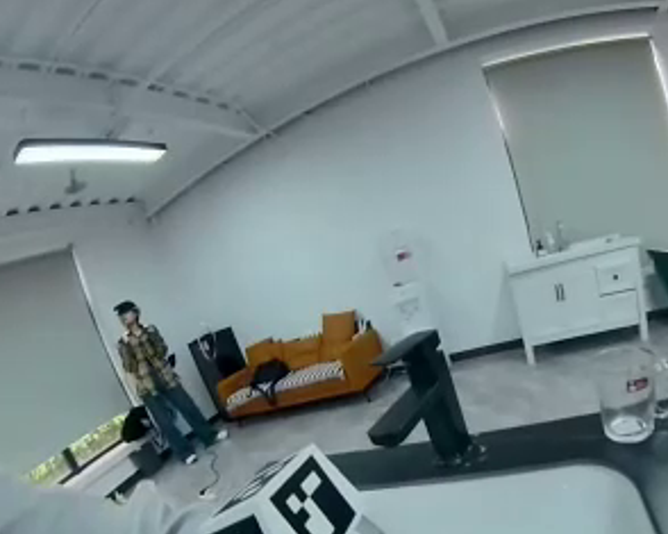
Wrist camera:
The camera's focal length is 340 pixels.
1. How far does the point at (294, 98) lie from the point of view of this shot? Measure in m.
Looking through the camera, the point at (294, 98) is about 3.28 m away.
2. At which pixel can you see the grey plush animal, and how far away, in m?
The camera can't see the grey plush animal from here.
